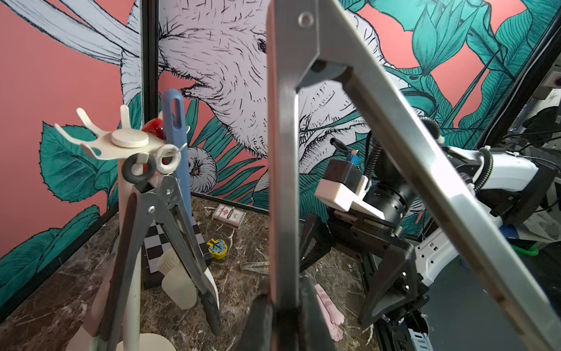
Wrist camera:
Operator: What is the depth value of pixel (112, 301)?
Robot: 186 millimeters.
Operator: Please tell me the depth of pixel (382, 213) as seen from the camera.
Robot: 290 millimeters.
Operator: what depth is pixel (391, 221) at
Robot: 288 millimeters.
Operator: Determine the additional camera distance of pixel (206, 77) over pixel (141, 167).
Robot: 491 millimeters.
